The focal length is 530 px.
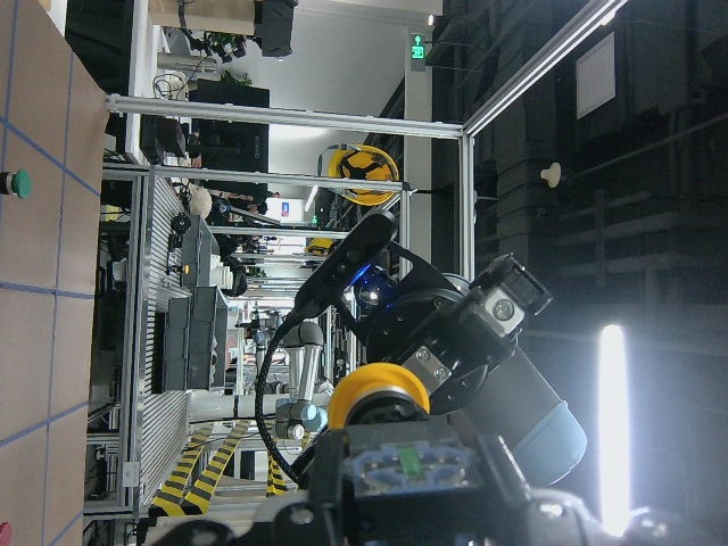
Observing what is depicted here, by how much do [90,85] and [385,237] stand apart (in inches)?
42.70

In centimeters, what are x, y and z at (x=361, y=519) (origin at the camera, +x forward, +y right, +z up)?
(12.3, -0.1, -5.7)

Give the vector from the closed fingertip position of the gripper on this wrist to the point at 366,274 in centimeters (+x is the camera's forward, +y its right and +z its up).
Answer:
(18.3, -1.3, 5.8)

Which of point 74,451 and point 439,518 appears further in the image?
point 74,451

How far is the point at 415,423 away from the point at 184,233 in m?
2.040

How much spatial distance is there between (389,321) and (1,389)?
762 millimetres

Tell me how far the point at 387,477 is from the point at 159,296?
181.4 cm

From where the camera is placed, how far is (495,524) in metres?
0.127

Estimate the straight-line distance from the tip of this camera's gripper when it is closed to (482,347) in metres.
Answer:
0.104

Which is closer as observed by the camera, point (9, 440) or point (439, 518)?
point (439, 518)

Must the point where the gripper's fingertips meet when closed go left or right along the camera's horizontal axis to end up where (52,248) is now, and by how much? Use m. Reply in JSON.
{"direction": "left", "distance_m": 0.595}

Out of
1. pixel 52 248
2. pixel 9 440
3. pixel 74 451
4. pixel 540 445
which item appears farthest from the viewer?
pixel 74 451

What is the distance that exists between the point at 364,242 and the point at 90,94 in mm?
1073

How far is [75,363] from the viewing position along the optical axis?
111.7 centimetres

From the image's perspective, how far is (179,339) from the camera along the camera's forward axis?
1.834 m

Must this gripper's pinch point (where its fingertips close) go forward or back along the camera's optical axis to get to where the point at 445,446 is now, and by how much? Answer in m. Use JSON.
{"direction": "back", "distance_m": 0.020}

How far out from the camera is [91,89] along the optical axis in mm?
1152

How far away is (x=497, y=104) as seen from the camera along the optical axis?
1.185 meters

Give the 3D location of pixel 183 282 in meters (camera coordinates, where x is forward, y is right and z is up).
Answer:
(2.051, -0.713, -0.029)

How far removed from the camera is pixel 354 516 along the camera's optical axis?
123mm

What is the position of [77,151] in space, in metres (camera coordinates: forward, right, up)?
(1.087, -0.597, 0.255)

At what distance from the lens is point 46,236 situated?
37.24 inches

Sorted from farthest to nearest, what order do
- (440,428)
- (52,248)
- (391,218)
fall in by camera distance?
1. (52,248)
2. (391,218)
3. (440,428)

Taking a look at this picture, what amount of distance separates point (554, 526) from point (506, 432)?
324mm

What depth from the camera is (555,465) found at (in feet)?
1.370

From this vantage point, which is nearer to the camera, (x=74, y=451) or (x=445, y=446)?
(x=445, y=446)

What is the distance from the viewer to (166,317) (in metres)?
1.842
